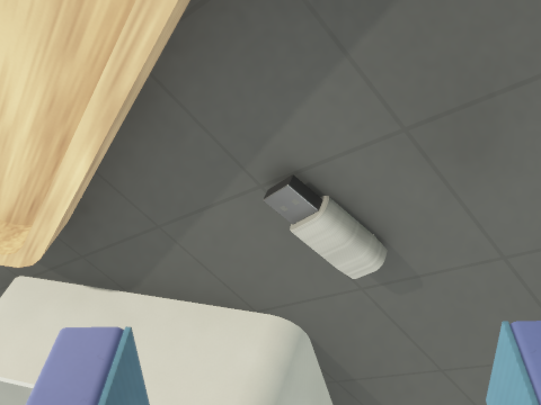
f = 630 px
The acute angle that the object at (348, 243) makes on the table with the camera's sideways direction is 39°.
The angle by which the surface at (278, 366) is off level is 90°.
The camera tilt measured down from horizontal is 38°.
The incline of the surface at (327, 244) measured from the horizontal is 0°.
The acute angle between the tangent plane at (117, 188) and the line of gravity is 90°.
